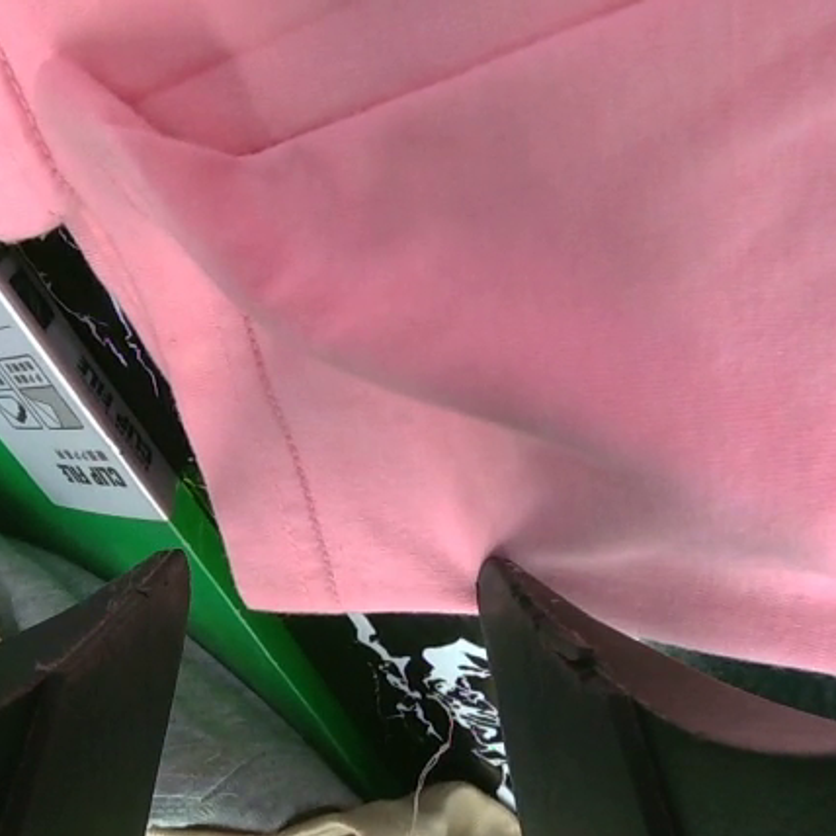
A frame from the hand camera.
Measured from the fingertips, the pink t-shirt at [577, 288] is 3.0 inches away.
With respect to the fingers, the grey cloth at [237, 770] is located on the left.
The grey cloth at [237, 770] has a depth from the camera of 7.4 inches.
